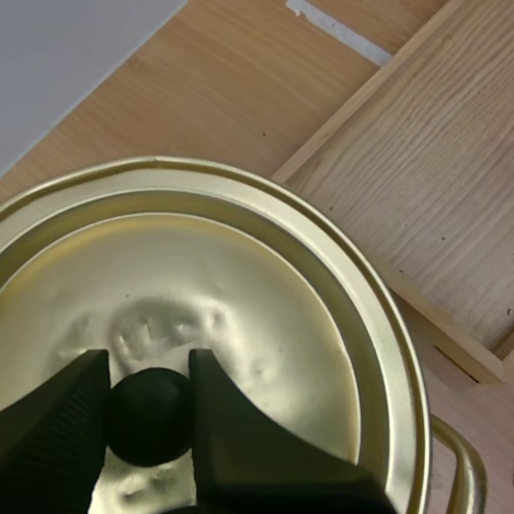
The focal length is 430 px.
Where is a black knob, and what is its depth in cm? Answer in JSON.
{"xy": [149, 421], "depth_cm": 11.6}
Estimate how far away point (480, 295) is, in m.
0.23
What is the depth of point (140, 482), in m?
0.13
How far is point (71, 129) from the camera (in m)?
0.30
